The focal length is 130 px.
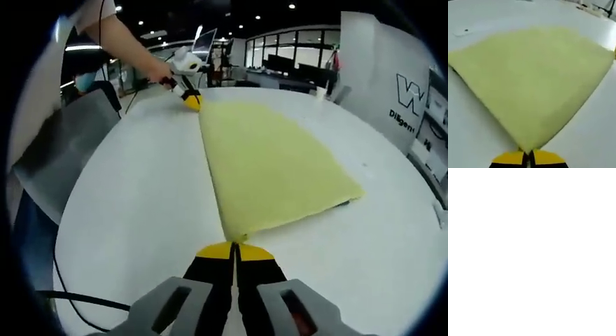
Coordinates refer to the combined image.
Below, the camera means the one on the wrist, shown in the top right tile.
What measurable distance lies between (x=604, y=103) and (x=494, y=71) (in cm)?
18.3

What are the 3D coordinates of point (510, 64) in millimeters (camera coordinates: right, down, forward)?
(-33, -31, 208)

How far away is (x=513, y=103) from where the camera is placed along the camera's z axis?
15.7cm

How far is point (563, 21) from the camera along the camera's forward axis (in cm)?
53.0

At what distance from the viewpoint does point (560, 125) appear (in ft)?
0.502

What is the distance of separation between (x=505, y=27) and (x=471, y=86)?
23.9cm

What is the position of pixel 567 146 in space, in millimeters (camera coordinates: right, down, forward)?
(40, 70, 137)

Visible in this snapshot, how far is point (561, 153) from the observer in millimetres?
129

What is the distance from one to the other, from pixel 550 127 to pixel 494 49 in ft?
0.541

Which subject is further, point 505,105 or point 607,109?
point 607,109

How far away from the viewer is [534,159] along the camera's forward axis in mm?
85

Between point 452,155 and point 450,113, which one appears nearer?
point 452,155

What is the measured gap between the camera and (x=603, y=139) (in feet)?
0.492

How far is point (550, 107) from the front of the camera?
0.542 feet

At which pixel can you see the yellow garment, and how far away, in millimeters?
(532,80), 191 millimeters

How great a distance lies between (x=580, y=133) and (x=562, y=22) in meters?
0.479

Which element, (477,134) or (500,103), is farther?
(500,103)

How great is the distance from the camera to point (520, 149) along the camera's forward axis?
12.1cm
